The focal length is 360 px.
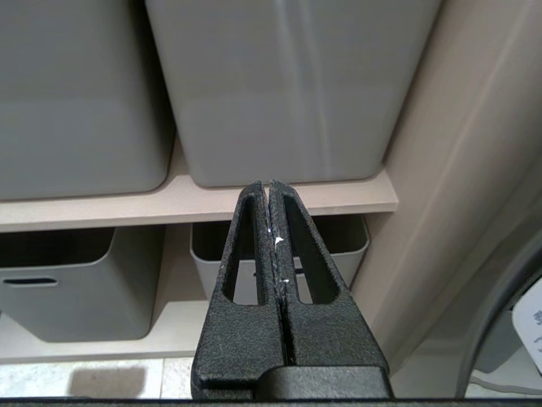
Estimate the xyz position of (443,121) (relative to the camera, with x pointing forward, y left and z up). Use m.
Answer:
(0.335, -0.150, 0.072)

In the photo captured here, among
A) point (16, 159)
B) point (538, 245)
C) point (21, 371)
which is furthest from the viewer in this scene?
point (21, 371)

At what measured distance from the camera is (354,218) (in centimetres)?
56.2

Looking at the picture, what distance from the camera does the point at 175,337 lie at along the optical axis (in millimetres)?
712

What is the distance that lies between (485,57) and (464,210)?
5.62 inches

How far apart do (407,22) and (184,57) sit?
18.4 cm

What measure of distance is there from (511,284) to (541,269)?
32 millimetres

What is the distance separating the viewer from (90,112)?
33.2cm

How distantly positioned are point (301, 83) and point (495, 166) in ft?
0.585

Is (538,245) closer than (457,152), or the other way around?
(538,245)

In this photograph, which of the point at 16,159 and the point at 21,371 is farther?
the point at 21,371

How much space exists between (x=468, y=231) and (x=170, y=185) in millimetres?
328

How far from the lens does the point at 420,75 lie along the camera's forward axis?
0.359 metres

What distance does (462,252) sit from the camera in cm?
40.4

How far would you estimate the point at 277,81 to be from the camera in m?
0.328

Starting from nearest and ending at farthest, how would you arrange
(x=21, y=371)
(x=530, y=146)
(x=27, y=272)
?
(x=530, y=146)
(x=27, y=272)
(x=21, y=371)

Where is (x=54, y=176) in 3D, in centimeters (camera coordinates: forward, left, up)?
(38.9, 24.6, 3.1)

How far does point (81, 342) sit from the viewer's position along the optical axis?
0.696 metres

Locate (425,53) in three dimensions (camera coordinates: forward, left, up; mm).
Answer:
(346, -139, 137)

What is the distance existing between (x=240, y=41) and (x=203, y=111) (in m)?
0.079

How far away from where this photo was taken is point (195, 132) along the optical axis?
366 millimetres

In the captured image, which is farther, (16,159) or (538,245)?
(16,159)

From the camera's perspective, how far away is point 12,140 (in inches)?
13.58
